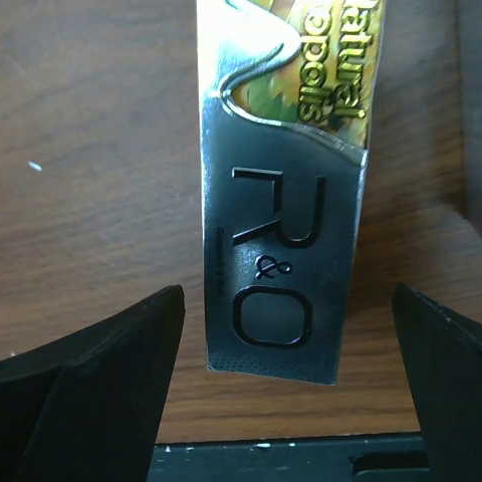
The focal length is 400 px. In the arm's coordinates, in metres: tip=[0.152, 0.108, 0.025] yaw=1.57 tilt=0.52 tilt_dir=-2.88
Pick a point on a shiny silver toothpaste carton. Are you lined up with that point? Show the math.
Shiny silver toothpaste carton: pixel (288, 65)
Where the gripper would land: (287, 294)
Error right in the picture ~ 0.004 m
Error up in the picture ~ 0.078 m
Picture right, in the arm's axes = (cos(yaw), sin(yaw)) = (cos(1.57), sin(1.57)) = (0.001, 1.000)
Picture up, in the arm's axes = (-sin(yaw), cos(yaw)) = (-1.000, 0.001)
Move = error right * picture right + error up * picture up = 0.004 * (0.001, 1.000) + 0.078 * (-1.000, 0.001) = (-0.078, 0.004) m
Goal = tip + move = (0.152, 0.108) + (-0.078, 0.004) = (0.074, 0.112) m
Length of the move = sqrt((-0.078)**2 + 0.004**2) = 0.078 m
Lined up (within 0.02 m)? 0.078 >= 0.02, so no
